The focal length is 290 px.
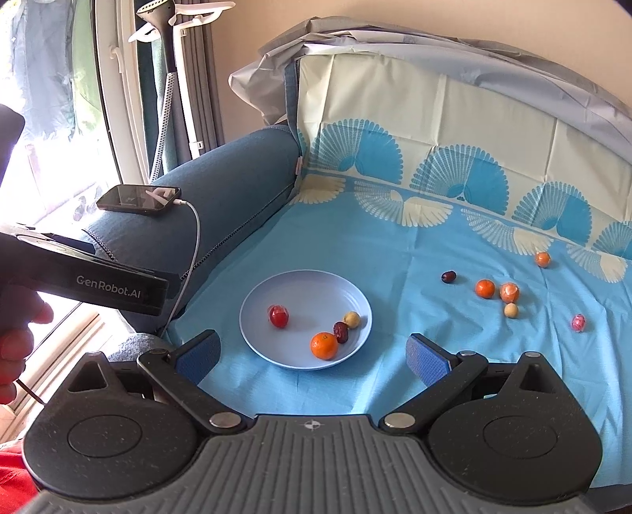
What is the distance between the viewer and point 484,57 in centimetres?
51.7

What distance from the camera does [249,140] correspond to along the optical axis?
2.348 feet

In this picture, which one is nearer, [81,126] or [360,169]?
[360,169]

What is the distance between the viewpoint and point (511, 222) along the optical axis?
2.187 feet

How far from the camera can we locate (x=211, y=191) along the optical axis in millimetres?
532

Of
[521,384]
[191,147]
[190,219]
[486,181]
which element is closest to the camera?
[521,384]

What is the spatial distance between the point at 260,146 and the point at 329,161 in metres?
0.20

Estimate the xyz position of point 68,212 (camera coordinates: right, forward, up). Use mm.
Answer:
(-1805, 1589, 381)

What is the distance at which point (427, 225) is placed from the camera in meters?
0.67

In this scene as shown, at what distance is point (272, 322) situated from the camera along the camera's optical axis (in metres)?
0.44

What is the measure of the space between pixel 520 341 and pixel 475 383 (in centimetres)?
44.8

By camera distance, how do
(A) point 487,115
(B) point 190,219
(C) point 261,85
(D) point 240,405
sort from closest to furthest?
(D) point 240,405 → (B) point 190,219 → (A) point 487,115 → (C) point 261,85

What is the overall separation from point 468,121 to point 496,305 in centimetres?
46.3

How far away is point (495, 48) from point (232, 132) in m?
1.04

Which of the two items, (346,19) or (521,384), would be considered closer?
(521,384)

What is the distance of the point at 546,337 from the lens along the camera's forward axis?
0.39m

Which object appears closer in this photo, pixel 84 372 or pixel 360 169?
pixel 84 372

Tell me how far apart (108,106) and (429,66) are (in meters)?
1.14

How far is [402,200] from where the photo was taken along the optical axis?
0.75 m

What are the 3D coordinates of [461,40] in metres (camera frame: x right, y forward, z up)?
(0.423, 0.585, 0.644)

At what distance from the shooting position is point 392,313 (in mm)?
465

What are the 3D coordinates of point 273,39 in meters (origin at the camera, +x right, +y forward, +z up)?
(-0.117, 0.675, 0.658)

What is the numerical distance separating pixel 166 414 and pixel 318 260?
52.4cm
